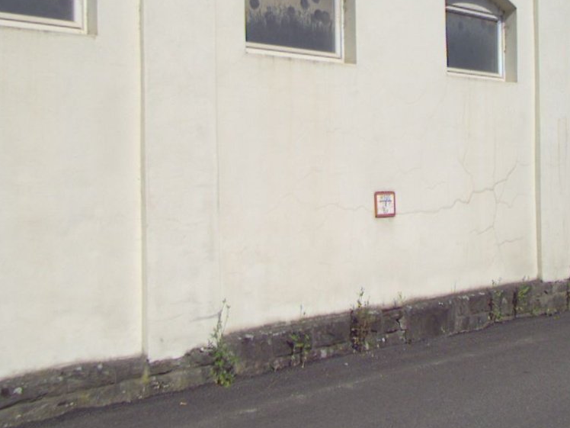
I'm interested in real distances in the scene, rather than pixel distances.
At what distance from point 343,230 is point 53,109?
8.54 feet

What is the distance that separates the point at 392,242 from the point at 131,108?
2699 mm

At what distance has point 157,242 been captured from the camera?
5.01m

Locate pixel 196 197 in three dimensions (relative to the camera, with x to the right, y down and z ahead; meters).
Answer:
(-0.61, -0.11, 5.21)

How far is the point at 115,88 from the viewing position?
483 centimetres

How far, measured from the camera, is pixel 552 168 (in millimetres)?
8057

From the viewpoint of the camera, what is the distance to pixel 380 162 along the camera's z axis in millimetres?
6506

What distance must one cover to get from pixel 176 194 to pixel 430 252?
2745mm

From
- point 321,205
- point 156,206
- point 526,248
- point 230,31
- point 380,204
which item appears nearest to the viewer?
point 156,206

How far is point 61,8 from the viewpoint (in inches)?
188

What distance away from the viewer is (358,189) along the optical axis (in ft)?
20.8

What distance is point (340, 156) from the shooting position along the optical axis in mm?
6161

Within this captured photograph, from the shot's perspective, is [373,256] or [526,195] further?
[526,195]

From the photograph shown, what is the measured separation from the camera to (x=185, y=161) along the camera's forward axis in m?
5.14

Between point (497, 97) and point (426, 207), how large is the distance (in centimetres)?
153

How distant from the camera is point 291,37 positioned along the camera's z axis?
603cm

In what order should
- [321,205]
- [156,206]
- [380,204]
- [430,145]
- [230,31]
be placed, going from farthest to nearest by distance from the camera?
[430,145]
[380,204]
[321,205]
[230,31]
[156,206]

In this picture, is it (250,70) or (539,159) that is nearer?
(250,70)

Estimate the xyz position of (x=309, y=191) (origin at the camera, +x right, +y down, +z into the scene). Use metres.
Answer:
(0.19, -0.17, 5.98)

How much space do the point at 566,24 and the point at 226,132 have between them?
4682 millimetres

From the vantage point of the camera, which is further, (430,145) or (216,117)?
(430,145)

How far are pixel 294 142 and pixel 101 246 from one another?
5.83ft

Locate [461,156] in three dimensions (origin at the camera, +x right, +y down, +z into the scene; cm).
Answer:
(169, -53, 721)
